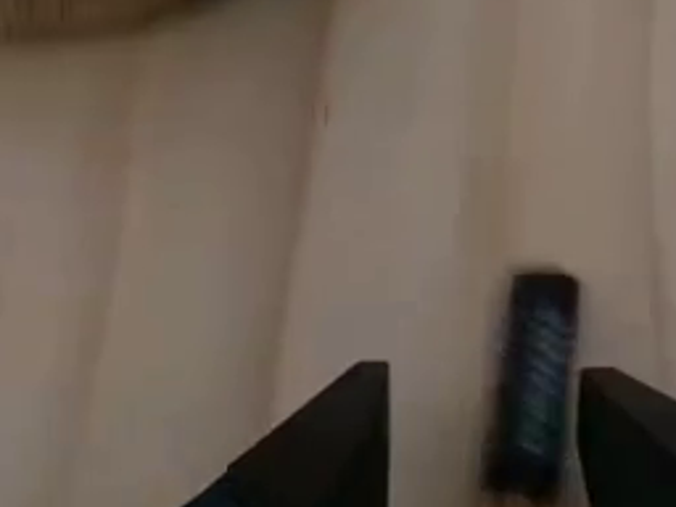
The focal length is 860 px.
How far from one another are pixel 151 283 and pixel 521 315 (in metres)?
0.050

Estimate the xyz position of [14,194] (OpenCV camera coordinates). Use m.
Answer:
(-0.045, -0.008, 0.124)

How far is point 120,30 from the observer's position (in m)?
0.130

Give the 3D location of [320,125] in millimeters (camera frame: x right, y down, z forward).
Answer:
(-2, -18, 123)

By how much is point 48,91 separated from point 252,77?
30 millimetres

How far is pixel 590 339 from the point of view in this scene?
11.0 cm

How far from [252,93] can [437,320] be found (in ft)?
0.140

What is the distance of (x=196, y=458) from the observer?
0.111 m

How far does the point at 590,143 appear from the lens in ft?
0.386

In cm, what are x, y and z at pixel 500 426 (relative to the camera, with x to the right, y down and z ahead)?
(2.0, 2.1, 10.4)

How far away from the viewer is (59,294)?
0.119 m

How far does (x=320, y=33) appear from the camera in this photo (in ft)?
0.416

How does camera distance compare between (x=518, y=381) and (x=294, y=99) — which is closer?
(x=518, y=381)

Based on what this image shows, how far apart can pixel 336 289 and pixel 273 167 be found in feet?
0.066

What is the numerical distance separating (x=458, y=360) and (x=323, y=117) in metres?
0.040

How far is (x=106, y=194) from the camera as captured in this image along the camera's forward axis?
123 mm

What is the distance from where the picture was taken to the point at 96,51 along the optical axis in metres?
0.130

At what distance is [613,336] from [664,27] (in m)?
0.047

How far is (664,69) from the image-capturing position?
0.393 ft
